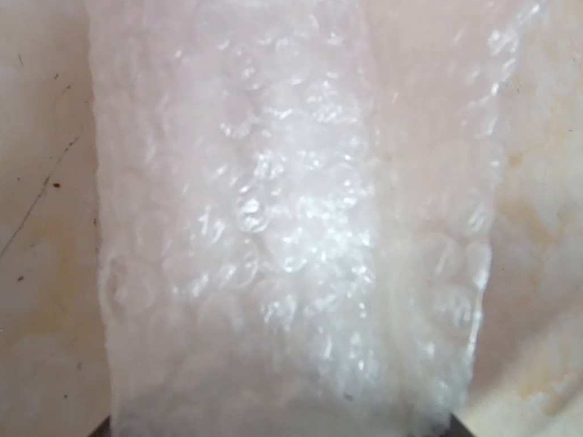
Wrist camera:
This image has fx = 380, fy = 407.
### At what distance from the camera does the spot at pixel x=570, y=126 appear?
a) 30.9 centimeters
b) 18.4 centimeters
a)

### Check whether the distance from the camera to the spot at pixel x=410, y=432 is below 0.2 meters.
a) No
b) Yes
b)

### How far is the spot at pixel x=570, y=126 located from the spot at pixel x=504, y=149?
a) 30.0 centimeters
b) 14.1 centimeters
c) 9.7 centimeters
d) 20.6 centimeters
c)

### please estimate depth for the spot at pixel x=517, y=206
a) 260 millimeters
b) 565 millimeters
a)

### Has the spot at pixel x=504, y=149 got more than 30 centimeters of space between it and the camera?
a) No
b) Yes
a)

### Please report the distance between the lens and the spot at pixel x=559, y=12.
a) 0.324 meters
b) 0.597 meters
a)

